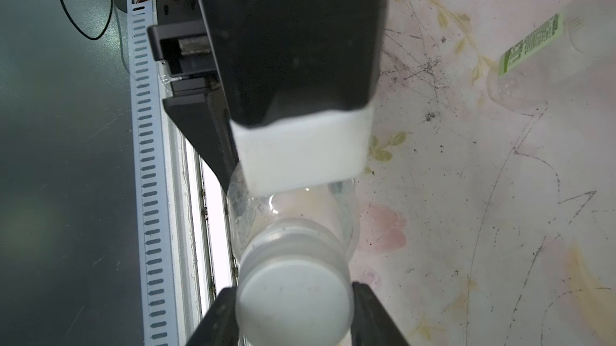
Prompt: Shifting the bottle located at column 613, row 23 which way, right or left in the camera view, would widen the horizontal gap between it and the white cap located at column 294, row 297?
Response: right

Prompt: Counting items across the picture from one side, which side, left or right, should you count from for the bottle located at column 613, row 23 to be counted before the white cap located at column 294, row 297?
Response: right

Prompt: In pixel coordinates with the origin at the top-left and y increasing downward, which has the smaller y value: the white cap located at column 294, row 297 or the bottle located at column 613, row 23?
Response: the bottle

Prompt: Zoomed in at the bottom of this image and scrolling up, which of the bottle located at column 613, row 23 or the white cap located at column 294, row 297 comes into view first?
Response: the white cap

